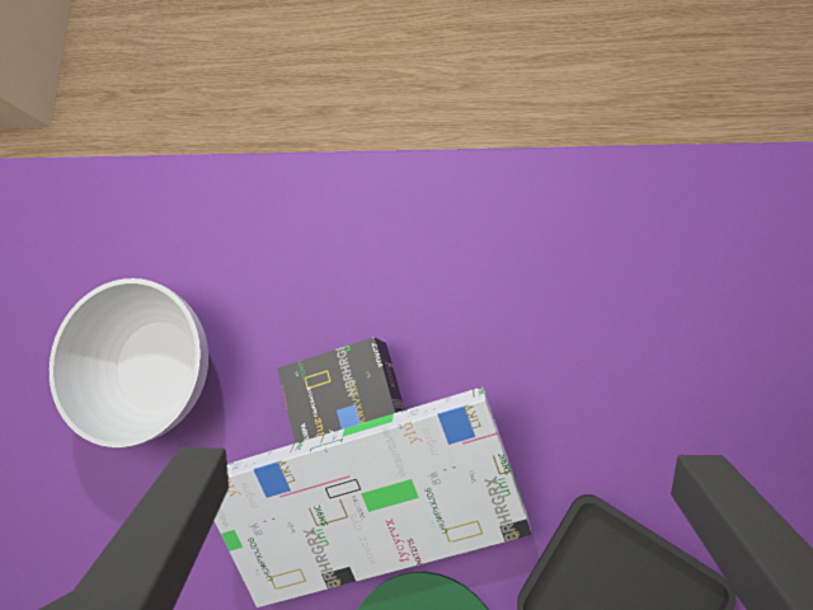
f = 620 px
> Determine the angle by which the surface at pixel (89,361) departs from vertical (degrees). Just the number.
35
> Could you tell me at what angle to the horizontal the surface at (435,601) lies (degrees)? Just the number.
0
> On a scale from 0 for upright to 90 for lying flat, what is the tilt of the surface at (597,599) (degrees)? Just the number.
90
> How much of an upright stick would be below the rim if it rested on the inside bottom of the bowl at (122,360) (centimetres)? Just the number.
3.6
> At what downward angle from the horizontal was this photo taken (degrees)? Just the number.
75
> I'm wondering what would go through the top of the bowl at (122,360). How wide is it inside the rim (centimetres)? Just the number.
9.9
